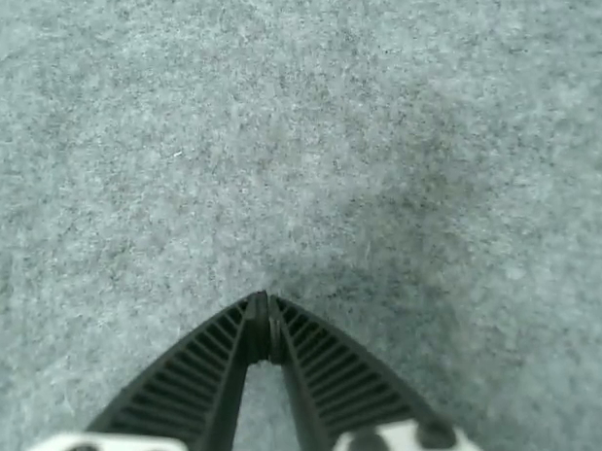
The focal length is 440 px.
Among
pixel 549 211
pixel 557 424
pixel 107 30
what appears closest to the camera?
pixel 557 424

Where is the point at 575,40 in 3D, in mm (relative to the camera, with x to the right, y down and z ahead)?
(120, -81, 193)

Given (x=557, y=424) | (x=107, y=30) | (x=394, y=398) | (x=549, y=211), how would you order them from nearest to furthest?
1. (x=394, y=398)
2. (x=557, y=424)
3. (x=549, y=211)
4. (x=107, y=30)

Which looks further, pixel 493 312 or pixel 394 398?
pixel 493 312

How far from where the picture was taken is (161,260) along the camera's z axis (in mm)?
166

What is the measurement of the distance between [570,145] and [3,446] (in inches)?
9.31

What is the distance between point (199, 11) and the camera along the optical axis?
206mm

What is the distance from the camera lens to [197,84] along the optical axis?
192 mm

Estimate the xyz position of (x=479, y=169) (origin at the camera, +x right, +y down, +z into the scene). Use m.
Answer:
(0.071, -0.022, 0.175)

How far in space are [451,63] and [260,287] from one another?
4.96 inches

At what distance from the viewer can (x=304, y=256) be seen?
0.165 m

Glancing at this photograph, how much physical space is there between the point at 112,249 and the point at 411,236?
4.51 inches

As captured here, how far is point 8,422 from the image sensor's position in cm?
14.9

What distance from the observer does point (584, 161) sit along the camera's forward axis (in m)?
0.175

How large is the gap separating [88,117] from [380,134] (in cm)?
12.4

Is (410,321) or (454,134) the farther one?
(454,134)

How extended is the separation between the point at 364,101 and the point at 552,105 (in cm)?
7.7

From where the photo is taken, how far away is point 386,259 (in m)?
0.164

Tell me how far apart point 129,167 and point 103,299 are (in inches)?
2.14

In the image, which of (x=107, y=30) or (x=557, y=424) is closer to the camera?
(x=557, y=424)

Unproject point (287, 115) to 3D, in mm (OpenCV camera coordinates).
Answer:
(-6, -46, 185)

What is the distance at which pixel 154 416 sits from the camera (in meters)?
0.082

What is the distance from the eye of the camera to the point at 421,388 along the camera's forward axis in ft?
0.488
